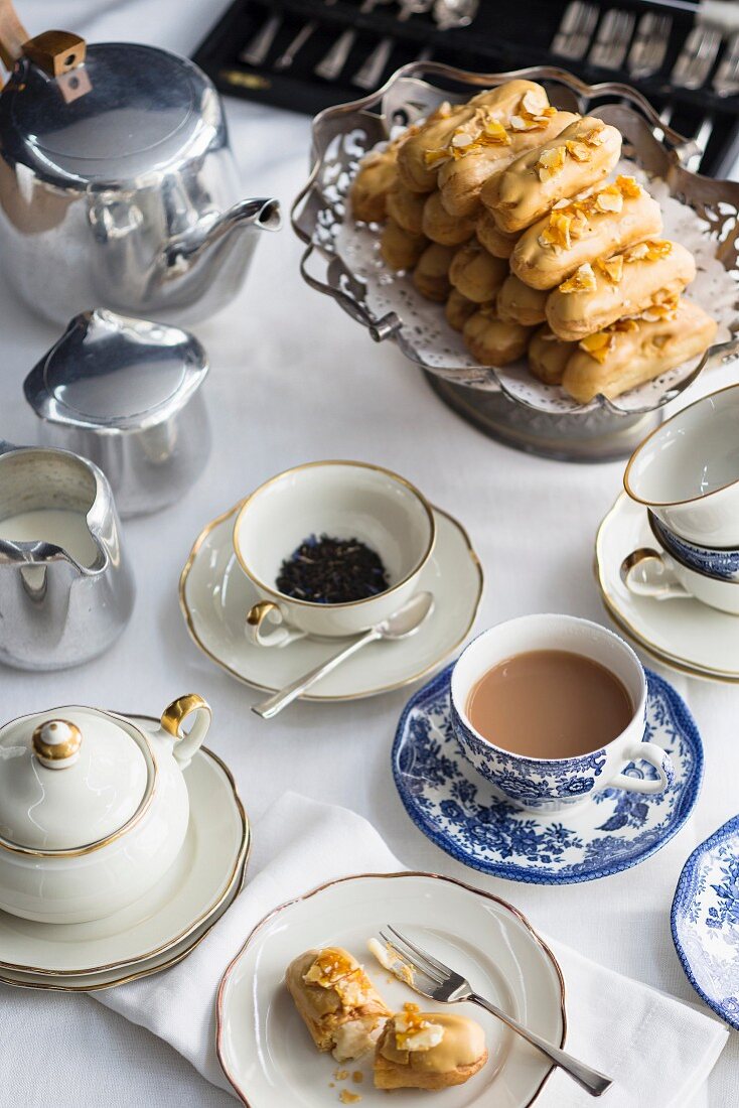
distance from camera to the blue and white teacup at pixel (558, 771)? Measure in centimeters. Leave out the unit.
76.6
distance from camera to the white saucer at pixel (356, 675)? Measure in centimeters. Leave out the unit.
86.8
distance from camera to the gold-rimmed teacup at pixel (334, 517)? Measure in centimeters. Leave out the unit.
93.1
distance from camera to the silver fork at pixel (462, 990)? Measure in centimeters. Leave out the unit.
72.7
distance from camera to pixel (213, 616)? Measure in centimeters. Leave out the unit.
89.9
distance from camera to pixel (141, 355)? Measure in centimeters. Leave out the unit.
91.2
